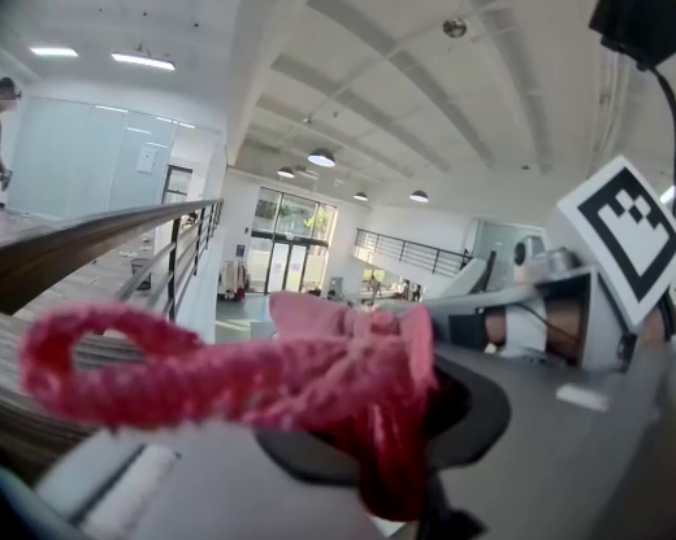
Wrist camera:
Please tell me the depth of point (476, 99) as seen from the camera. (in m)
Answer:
Roughly 1.90 m
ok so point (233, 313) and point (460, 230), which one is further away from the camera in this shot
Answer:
Point (233, 313)
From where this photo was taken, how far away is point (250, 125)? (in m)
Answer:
Roughly 4.53 m
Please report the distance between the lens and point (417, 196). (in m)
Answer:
Roughly 4.52 m
